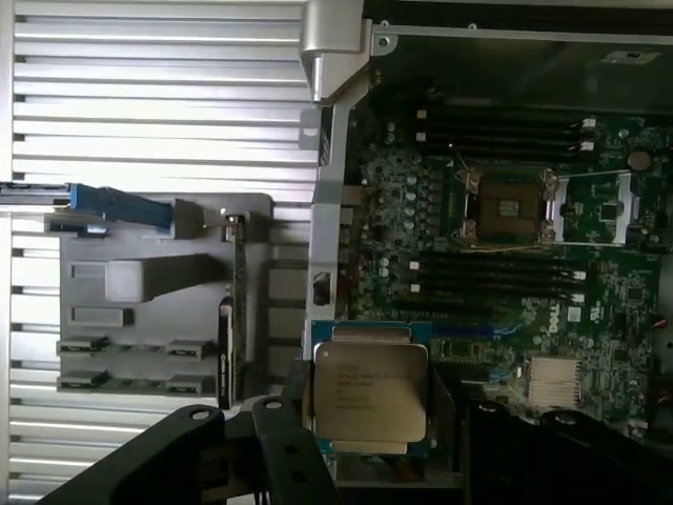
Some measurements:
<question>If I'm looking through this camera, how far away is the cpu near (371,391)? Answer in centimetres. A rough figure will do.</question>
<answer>Approximately 14 centimetres.</answer>
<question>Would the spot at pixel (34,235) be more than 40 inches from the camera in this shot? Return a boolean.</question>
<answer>False</answer>
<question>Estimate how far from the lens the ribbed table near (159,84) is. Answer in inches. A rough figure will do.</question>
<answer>Close to 16 inches.</answer>
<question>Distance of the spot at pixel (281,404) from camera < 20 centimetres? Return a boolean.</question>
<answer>True</answer>
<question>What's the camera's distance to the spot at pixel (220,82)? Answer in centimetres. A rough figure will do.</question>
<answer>Somewhere near 42 centimetres.</answer>
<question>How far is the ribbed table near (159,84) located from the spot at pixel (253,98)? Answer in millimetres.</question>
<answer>100 millimetres</answer>
